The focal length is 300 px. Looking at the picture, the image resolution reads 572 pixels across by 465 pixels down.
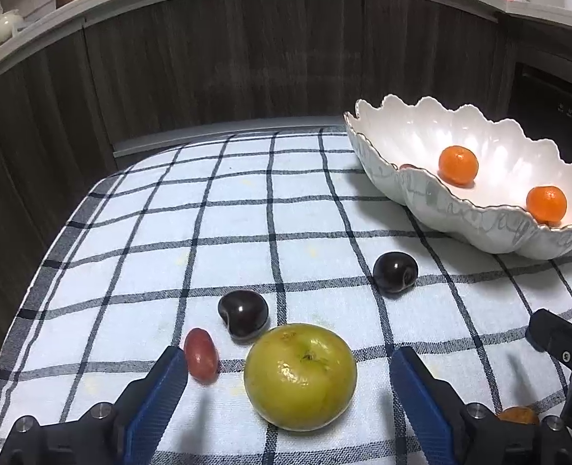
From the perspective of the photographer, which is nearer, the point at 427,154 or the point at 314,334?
the point at 314,334

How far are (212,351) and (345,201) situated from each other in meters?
0.182

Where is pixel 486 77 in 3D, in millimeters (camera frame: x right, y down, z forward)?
(505, -417, 574)

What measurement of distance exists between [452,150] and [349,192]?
12.3 cm

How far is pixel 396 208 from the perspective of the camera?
0.863 feet

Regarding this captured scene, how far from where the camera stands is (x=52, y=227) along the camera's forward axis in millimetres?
732

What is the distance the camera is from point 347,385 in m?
0.107

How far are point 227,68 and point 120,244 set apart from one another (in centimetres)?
48.9

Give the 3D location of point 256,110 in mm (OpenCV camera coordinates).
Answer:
(-66, -273, 632)

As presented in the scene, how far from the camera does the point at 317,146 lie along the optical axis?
369 mm

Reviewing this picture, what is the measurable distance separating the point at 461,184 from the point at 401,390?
0.856 feet

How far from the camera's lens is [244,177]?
12.12 inches

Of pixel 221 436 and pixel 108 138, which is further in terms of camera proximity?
pixel 108 138

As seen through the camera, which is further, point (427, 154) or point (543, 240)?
point (427, 154)

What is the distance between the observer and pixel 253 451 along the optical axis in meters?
0.110

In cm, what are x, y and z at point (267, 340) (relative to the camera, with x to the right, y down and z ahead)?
(-0.8, 4.3, 11.5)

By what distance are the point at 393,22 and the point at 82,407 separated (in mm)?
763

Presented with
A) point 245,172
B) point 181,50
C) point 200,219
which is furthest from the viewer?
point 181,50

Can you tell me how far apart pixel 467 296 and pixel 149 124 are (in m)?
0.689

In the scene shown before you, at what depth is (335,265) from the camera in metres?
0.205

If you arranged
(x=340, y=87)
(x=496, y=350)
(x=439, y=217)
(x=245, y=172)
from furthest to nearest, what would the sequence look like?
1. (x=340, y=87)
2. (x=245, y=172)
3. (x=439, y=217)
4. (x=496, y=350)

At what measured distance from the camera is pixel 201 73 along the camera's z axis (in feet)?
1.847

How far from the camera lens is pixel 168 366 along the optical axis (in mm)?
87
